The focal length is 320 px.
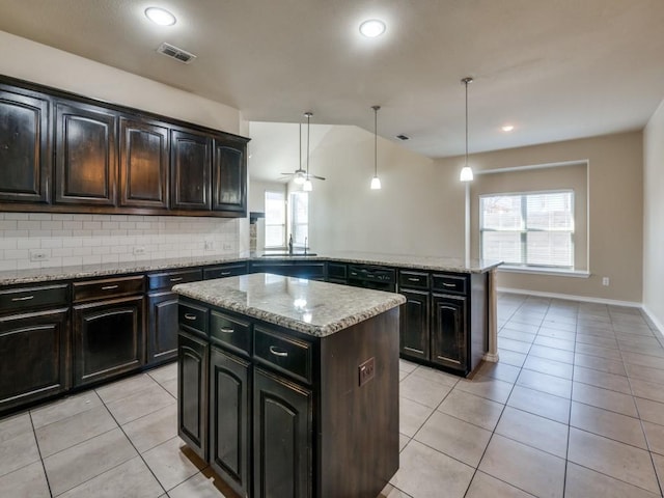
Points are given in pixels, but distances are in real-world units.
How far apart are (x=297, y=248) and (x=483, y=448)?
10.5ft

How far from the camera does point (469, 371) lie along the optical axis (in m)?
2.69

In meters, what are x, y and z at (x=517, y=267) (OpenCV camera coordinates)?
(3.46, 0.34, 5.89)

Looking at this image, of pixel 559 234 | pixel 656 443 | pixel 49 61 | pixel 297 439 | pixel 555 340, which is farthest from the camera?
pixel 559 234

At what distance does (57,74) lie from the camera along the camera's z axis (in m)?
2.62

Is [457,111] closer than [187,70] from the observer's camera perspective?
No

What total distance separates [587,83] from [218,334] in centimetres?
409

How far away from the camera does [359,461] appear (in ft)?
4.38

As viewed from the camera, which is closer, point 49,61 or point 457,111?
point 49,61

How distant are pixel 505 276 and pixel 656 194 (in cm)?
252

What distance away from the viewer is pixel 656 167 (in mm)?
3918

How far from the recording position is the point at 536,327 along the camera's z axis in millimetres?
3988

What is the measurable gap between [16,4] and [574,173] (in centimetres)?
698

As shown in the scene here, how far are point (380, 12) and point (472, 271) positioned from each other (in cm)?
199

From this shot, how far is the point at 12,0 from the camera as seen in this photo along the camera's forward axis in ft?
6.68

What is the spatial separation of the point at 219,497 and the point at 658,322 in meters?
5.12

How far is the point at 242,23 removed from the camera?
2.23m

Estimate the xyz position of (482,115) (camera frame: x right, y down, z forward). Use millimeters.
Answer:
(1929, -1704, 4027)

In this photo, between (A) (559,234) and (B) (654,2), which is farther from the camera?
(A) (559,234)

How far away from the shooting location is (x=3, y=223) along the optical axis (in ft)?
7.97

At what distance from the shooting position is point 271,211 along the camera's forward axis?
8.88 m

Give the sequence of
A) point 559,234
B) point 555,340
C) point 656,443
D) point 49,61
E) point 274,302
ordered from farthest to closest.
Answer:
point 559,234 → point 555,340 → point 49,61 → point 656,443 → point 274,302

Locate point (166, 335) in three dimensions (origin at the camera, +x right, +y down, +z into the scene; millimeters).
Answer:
(-1491, 781, 2840)
